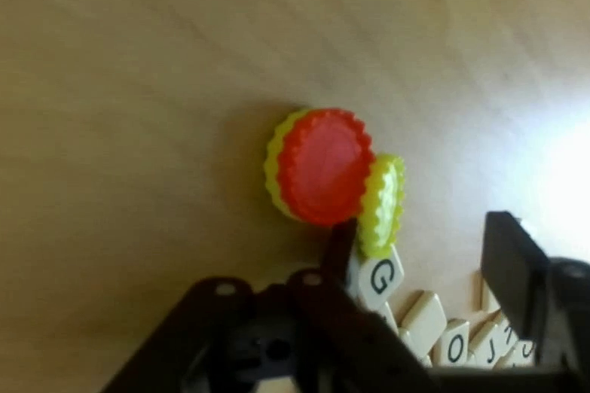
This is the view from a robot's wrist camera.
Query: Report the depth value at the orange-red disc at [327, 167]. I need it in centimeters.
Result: 14.2 cm
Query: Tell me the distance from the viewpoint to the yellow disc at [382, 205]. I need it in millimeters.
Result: 148 mm
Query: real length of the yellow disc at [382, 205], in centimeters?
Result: 3.0 cm
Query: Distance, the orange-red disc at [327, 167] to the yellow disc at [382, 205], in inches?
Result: 0.7 in
